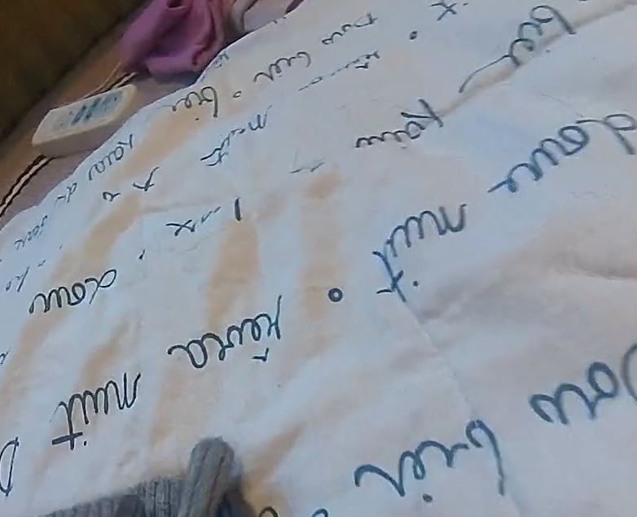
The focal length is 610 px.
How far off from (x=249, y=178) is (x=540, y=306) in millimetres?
134

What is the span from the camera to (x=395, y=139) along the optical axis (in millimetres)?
207

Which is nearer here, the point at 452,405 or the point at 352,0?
the point at 452,405

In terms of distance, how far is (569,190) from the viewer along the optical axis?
0.489ft

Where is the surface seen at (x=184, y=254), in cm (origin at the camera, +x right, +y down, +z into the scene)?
(-4.9, -0.2, 22.1)

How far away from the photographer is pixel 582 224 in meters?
0.141

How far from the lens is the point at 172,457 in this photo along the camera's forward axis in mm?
165

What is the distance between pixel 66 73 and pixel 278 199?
97.4 centimetres

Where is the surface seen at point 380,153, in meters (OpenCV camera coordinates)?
(0.022, -0.036, 0.205)

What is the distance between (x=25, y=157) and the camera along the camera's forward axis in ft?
2.460

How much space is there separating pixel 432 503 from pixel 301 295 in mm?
78

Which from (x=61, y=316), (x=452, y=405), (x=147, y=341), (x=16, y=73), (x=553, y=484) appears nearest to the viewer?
(x=553, y=484)

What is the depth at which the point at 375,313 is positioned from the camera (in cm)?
16.2

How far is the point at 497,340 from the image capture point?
0.138 metres

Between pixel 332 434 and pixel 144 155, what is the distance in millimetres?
214

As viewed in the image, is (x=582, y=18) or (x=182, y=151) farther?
(x=182, y=151)

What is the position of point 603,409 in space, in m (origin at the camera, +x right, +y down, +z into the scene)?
(0.061, 0.028, 0.114)

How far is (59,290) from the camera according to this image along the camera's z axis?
0.833 feet

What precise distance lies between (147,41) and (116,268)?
0.467m

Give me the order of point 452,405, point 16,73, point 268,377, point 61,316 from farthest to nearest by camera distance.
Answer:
point 16,73 → point 61,316 → point 268,377 → point 452,405

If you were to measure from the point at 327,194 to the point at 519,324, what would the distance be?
3.46 inches

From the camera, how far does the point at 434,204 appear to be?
0.176m

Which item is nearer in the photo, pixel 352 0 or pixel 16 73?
pixel 352 0
